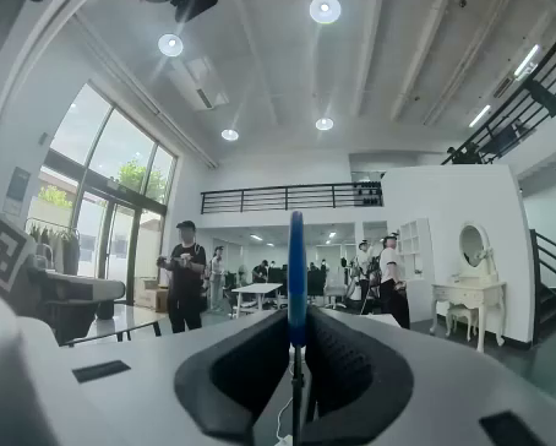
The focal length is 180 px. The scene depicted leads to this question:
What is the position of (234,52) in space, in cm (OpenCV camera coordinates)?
(-120.5, -427.6, 359.5)

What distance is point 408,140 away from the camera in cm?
520.7

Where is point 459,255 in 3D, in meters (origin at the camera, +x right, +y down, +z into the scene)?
(2.609, 0.505, 1.931)

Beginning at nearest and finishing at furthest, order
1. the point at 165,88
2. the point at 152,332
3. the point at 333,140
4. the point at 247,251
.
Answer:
the point at 152,332, the point at 165,88, the point at 333,140, the point at 247,251

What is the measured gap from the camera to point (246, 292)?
2840 mm

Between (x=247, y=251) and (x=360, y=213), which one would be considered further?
(x=247, y=251)

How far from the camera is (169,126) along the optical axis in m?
4.42

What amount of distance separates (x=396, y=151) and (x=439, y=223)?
4029 millimetres

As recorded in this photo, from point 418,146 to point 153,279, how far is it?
9097mm

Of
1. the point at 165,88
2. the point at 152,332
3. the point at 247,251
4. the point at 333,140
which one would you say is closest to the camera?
the point at 152,332

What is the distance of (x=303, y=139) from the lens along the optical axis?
19.869ft

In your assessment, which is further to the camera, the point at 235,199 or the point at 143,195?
the point at 235,199

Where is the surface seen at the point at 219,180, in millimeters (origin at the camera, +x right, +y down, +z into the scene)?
(-2099, -1500, 6439)

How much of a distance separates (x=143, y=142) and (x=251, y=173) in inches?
134.48

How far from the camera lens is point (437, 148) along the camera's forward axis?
4.88 metres

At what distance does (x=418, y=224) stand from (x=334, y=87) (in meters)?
4.65

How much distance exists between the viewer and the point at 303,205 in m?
5.57

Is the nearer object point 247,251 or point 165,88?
point 165,88

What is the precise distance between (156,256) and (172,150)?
10.373 ft

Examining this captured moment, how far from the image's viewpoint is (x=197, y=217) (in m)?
6.15

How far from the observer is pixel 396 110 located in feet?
16.02

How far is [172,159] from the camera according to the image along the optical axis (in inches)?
211.44

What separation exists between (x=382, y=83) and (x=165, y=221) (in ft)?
25.27
